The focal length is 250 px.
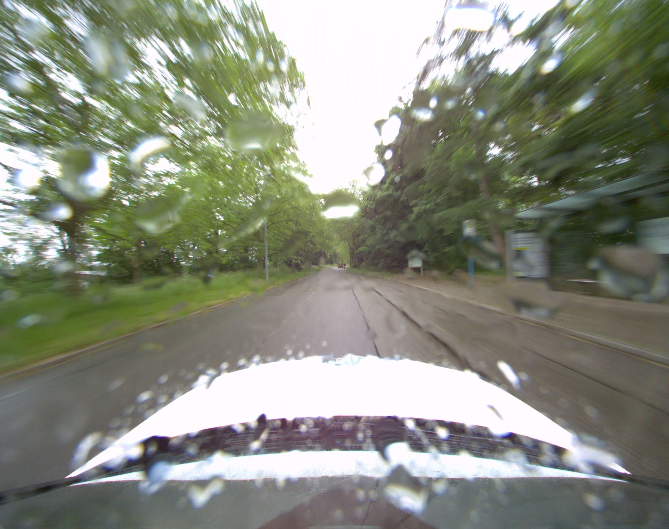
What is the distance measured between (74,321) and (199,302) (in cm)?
397

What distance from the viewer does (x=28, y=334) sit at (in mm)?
5327

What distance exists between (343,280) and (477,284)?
1316 centimetres

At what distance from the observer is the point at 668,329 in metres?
4.40

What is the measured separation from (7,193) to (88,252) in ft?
50.7

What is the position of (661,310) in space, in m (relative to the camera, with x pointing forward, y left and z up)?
(5.57, -7.18, -1.05)

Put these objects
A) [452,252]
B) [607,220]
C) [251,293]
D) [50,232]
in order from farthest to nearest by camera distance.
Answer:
1. [50,232]
2. [452,252]
3. [251,293]
4. [607,220]

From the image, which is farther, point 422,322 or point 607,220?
point 607,220

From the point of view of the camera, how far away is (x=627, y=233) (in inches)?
285

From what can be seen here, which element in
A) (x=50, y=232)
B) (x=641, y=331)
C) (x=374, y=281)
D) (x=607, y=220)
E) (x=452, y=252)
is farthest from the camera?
(x=50, y=232)

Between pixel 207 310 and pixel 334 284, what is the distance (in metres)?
10.8

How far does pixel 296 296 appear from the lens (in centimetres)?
1227

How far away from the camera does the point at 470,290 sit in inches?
437

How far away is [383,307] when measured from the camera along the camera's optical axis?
879 centimetres

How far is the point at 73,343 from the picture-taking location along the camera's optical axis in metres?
4.96

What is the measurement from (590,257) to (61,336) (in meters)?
14.4

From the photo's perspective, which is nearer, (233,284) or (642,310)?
(642,310)

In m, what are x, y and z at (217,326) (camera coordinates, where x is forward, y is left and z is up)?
(6.50, 3.16, -1.62)

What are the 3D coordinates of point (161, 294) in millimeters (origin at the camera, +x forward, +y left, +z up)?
(11112, 7887, -1371)

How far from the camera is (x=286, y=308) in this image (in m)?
8.96

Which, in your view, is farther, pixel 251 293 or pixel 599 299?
pixel 251 293

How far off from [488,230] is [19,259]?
3499 centimetres

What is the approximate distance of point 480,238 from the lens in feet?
42.7
